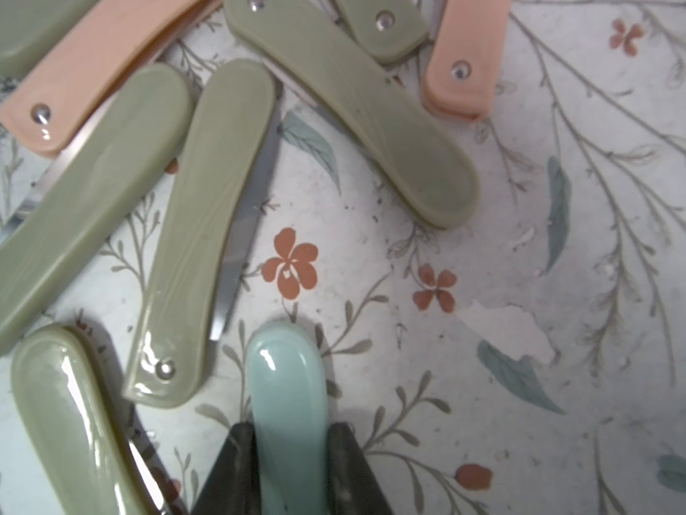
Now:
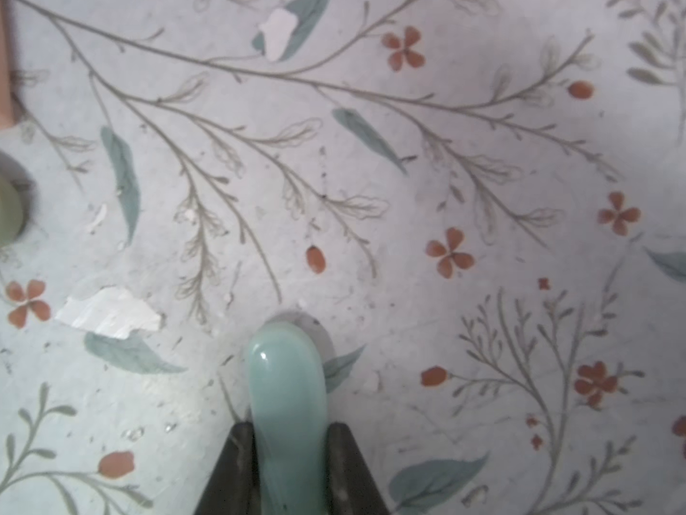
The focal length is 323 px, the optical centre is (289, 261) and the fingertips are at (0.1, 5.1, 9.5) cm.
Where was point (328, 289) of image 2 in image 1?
out of view
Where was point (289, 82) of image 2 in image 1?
out of view
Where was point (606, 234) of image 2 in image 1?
out of view
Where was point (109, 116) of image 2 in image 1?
[560, 149]
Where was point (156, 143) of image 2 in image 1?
[596, 191]
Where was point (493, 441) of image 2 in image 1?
out of view
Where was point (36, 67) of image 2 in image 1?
[505, 78]
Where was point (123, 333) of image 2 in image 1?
[516, 355]
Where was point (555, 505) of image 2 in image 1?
out of view
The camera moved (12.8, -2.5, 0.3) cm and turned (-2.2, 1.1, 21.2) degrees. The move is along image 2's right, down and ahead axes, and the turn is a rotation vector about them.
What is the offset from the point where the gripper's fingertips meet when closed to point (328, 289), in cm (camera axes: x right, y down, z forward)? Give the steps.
In image 1: out of view, so can't triangulate
Depth by eye ≈ 10.3 cm
Right of the camera = (x - centre x) × depth / focal length = (328 - 289) × 10.3 / 323 = 1.2 cm
Down from the camera = (y - centre y) × depth / focal length = (289 - 261) × 10.3 / 323 = 0.9 cm
From the fingertips = (right, down, depth) - fingertips = (1.2, 0.9, 10.3) - (0.1, 5.1, 9.5) = (1.1, -4.2, 0.8) cm
Between the fingers? no
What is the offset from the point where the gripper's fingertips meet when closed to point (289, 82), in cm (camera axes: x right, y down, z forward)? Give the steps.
In image 1: out of view, so can't triangulate
Depth by eye ≈ 10.5 cm
Right of the camera ≈ 0.0 cm
Down from the camera ≈ -5.4 cm
From the fingertips = (right, down, depth) - fingertips = (0.0, -5.4, 10.5) - (0.1, 5.1, 9.5) = (-0.1, -10.5, 1.0) cm
Between the fingers? no
